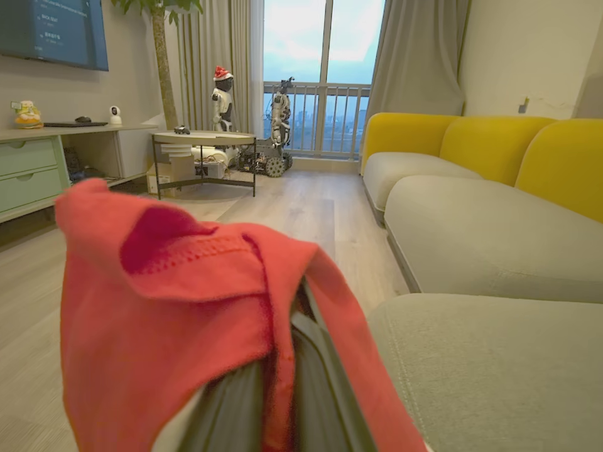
Identify the one closer to the camera: the point at (205, 89) or the low cabinet at (13, 170). Answer in a sentence. Pretty sure it's the low cabinet at (13, 170).
How far away does the point at (230, 95) sit from the point where this was shot, in m? Tell me briefly. Depth: 3.35 m.
Distance of the point at (514, 190) from the lens, in m? Tell me briefly. Maybe 1.36 m.
What distance separates the point at (150, 51) from the camera, in m? Answer in a sentence. Its depth is about 2.77 m.
how far away is the point at (373, 283) from the camera in this shot
(in m) Tell me briefly. Maybe 1.29 m.
